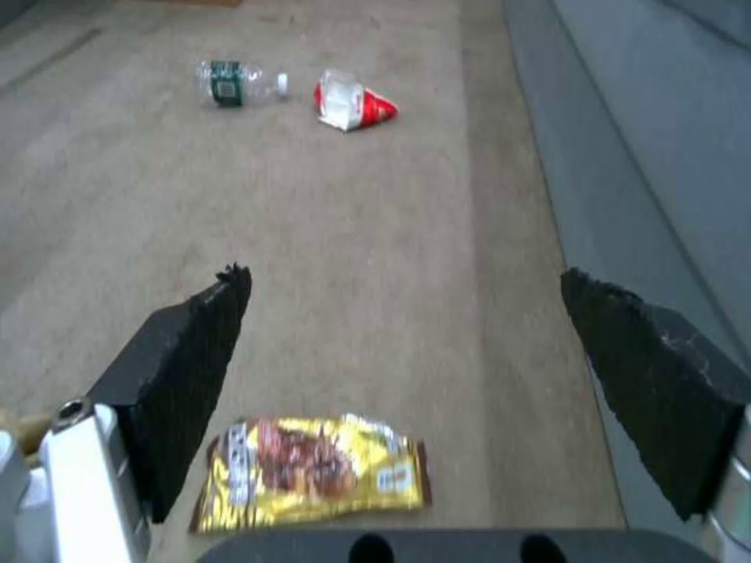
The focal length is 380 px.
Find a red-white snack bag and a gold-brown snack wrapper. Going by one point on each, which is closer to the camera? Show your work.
Red-white snack bag: at (348, 106), depth ≈ 70.8 cm
Gold-brown snack wrapper: at (278, 470), depth ≈ 34.2 cm
Depths: 34.2 < 70.8
Answer: gold-brown snack wrapper
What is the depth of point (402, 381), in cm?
40.8
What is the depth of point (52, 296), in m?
0.470
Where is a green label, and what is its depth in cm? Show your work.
Position in the image: (225, 71)
Edges: (211, 83), (241, 83)
Size in pixels = 241 − 211 = 30 px
Real size ≈ 5.5 cm
Depth = focal length × real size / size in pixels = 380 × 5.5 / 30 = 69.7 cm
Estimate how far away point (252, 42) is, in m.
0.971
